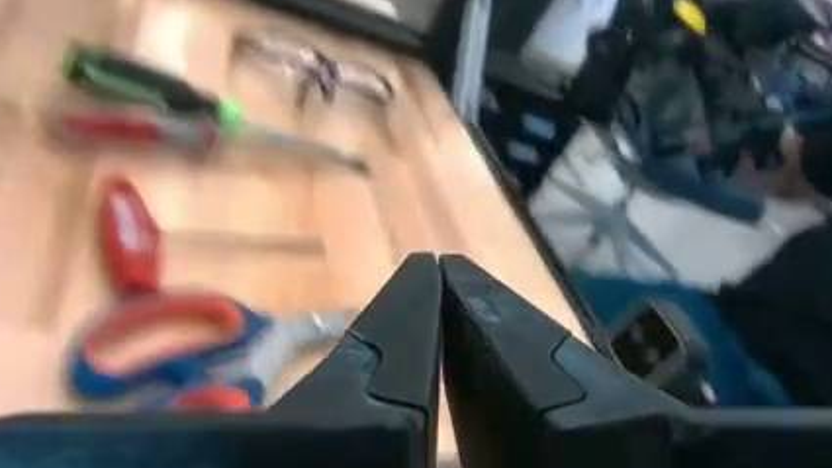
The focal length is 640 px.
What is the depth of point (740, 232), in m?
2.277
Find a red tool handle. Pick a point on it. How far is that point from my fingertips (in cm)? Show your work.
Where the fingertips would meet: pixel (440, 279), depth: about 11.0 cm
Red tool handle: pixel (130, 237), depth: about 29.3 cm
Ahead = object depth - fingertip depth = 29.3 - 11.0 = 18.3 cm
Right of the fingertips: about -12.6 cm
Down from the fingertips: about 1.3 cm
Total distance = sqrt(ahead^2 + right^2 + down^2) = sqrt(18.3^2 + (-12.6)^2 + 1.3^2) = 22.3 cm
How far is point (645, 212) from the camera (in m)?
2.442
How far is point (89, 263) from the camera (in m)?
0.291
